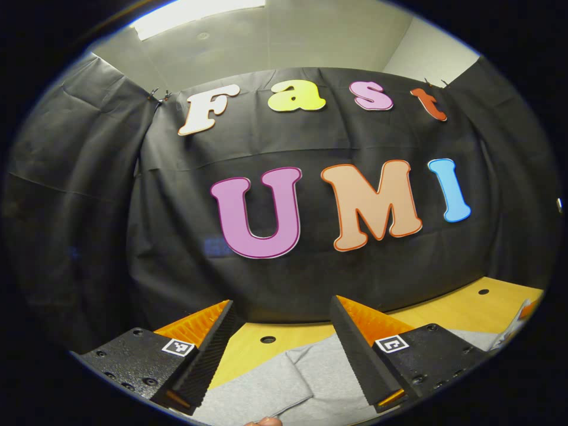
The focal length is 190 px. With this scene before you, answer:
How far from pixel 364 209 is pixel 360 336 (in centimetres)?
54.3

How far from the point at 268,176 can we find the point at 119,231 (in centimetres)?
61.7

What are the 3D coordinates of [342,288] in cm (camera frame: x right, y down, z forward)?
(19.2, 27.7, 54.9)

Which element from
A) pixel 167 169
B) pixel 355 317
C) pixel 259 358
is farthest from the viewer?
pixel 167 169

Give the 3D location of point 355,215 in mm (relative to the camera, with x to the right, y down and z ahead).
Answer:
(225, 7, 567)

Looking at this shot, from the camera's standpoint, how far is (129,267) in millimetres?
531

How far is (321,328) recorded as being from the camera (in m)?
0.523

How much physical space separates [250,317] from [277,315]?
112 mm

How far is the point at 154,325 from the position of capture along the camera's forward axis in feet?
1.687

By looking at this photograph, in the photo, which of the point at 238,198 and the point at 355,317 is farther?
the point at 238,198

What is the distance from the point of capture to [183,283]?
1.911 feet

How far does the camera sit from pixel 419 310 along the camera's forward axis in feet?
1.478

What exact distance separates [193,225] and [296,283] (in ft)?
1.375

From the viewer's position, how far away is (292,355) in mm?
381

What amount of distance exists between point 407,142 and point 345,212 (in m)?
0.429

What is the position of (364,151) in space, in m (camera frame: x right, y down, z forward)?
(0.287, -0.250, 0.597)

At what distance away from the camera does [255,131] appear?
0.649m

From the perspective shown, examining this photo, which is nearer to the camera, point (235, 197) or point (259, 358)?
point (259, 358)

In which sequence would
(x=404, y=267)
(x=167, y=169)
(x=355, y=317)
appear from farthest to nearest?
(x=167, y=169)
(x=404, y=267)
(x=355, y=317)

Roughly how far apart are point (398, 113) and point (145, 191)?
1118 mm

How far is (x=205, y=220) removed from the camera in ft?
2.047

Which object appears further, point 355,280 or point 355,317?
point 355,280

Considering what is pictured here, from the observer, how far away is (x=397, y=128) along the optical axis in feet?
1.953
